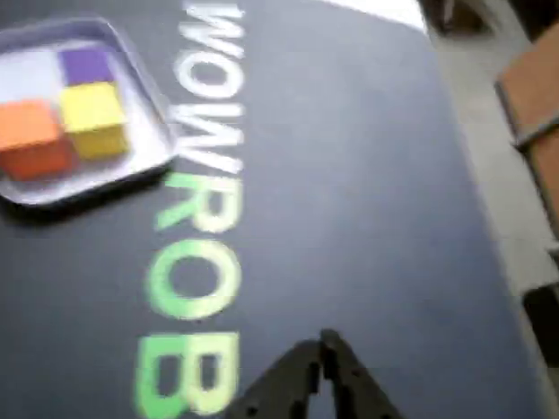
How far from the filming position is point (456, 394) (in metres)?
0.185

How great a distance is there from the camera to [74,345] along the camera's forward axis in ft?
0.439

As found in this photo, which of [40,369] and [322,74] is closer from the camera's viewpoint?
[40,369]

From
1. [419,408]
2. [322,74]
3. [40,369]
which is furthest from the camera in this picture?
[322,74]

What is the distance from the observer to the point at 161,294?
0.154 m

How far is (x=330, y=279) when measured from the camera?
0.185 meters

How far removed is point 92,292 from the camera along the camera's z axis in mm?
143

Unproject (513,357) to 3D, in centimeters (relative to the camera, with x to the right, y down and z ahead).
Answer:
(16.0, 10.1, 21.1)

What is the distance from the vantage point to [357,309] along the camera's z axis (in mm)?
183

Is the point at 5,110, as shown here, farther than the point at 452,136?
No

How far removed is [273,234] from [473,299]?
5.98 inches

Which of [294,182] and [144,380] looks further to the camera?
[294,182]

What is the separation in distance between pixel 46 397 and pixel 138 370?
3.6 cm

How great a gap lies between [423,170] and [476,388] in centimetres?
15.5

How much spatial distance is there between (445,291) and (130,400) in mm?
197

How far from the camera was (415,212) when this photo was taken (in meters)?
0.232

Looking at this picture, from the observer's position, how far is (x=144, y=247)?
15.8cm

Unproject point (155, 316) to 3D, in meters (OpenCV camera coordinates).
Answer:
(-0.060, 0.052, 0.150)

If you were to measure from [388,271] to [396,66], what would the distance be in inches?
7.69

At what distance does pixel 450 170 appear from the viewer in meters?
0.262

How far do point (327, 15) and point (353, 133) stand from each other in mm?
122

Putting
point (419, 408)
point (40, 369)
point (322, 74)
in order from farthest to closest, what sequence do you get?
point (322, 74) > point (419, 408) > point (40, 369)

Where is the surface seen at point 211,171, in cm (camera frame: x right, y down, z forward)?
(-4.1, -2.2, 18.5)
